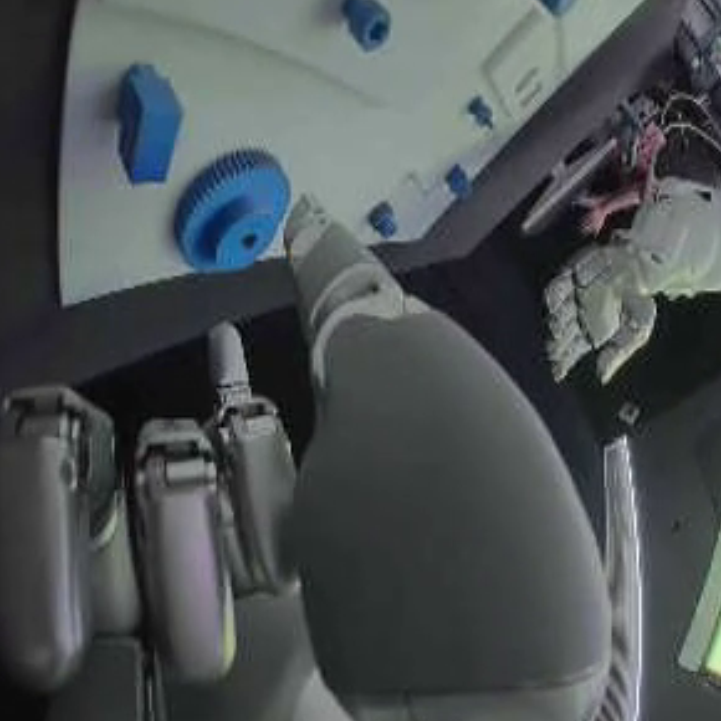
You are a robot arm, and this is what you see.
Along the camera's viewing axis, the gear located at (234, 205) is 5.4 inches out.
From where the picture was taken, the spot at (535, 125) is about 13.5 inches away.
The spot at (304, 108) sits 5.4 inches from the camera.
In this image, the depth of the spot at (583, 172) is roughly 50.0 inches.
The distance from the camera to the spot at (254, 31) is 3.3 inches.
